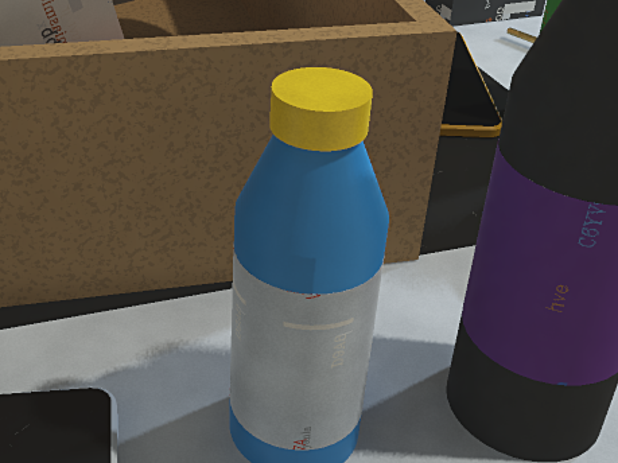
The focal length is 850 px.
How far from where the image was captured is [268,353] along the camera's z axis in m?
0.284

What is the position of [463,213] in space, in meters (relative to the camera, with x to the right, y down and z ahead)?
(0.082, -0.010, 0.464)

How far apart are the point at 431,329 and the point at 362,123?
162 mm

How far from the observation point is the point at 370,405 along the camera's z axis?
1.140ft

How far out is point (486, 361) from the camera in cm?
31.9

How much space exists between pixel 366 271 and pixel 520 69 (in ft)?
0.266

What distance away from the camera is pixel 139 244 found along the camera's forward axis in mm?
376

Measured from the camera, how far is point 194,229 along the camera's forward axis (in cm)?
38.0

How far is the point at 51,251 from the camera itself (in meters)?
0.365

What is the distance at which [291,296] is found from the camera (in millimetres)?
267

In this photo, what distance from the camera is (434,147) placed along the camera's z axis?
15.36 inches

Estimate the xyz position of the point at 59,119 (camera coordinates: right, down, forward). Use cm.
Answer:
(-9.9, -4.5, 33.0)
